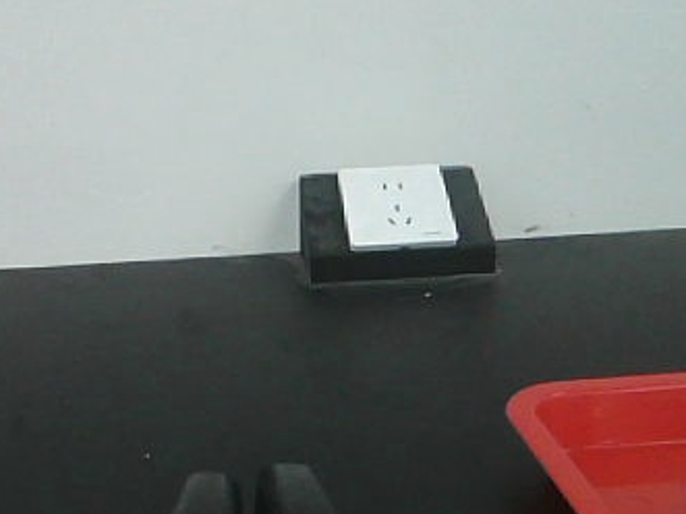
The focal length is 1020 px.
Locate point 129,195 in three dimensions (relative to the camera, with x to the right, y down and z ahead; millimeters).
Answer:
(-181, -52, 855)

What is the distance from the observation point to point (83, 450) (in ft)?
1.80

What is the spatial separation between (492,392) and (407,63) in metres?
0.34

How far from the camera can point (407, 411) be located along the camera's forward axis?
58.9 centimetres

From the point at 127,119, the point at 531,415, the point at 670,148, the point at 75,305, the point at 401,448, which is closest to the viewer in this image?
the point at 531,415

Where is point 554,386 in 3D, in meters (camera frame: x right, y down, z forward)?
(0.109, 0.068, 0.542)

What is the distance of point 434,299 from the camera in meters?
0.77

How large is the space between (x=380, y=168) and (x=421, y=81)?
79mm

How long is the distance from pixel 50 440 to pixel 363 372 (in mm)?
198

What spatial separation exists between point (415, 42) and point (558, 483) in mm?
489

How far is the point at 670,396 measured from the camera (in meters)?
0.54

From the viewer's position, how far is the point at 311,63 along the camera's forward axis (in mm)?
843

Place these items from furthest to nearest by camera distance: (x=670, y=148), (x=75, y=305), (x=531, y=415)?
(x=670, y=148), (x=75, y=305), (x=531, y=415)

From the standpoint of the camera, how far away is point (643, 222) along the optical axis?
0.93 meters

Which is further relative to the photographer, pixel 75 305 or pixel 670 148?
pixel 670 148

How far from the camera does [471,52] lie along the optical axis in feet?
2.82

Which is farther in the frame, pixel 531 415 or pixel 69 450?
pixel 69 450

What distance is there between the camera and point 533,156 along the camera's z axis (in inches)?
35.29

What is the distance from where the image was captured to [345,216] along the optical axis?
2.702 feet

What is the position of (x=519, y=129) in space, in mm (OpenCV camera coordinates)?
(148, -108, 887)

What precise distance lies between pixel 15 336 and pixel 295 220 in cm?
27.3

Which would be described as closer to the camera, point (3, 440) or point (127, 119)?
point (3, 440)

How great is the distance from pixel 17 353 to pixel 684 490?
424mm
